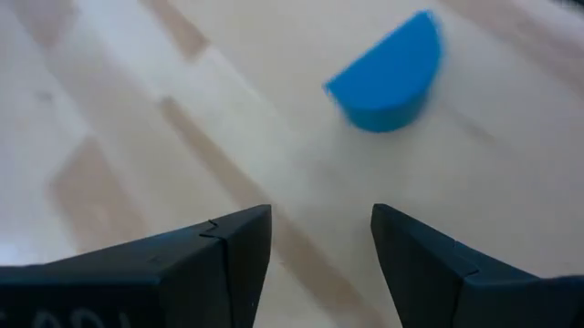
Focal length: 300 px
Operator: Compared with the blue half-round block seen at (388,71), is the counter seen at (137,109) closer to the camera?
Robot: no
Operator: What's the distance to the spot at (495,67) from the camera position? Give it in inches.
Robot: approx. 4.3 inches
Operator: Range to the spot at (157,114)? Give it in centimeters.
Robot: approx. 15.7 centimeters
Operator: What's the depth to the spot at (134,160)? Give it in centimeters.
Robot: approx. 15.8 centimeters
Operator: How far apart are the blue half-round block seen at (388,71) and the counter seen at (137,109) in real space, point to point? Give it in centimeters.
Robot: approx. 13.6 centimeters
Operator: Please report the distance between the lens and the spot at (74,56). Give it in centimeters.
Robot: approx. 18.7 centimeters
